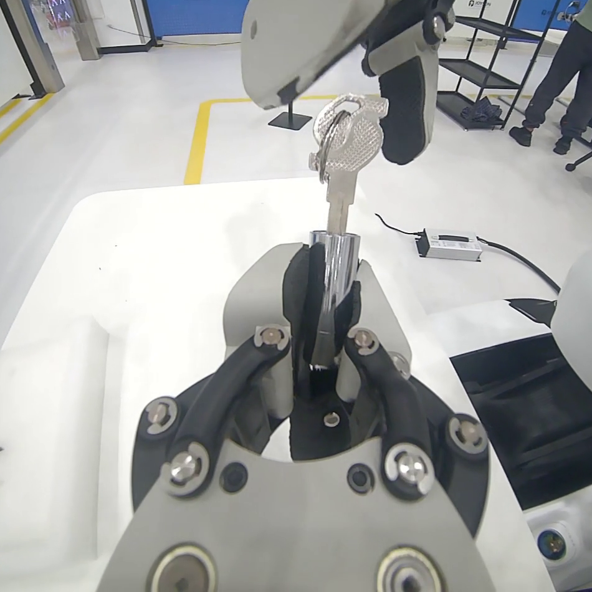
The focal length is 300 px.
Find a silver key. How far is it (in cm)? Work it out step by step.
Location: (350, 138)
Edge pixels: (332, 233), (354, 95)
Size in pixels = sqrt((354 - 332)**2 + (233 - 95)**2) = 140 px
True size ~ 5.0 cm
Depth = focal length * true size / size in pixels = 300 * 5.0 / 140 = 10.7 cm
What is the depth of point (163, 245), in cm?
52.1
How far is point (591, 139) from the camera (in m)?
2.368
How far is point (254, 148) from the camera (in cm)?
211.0
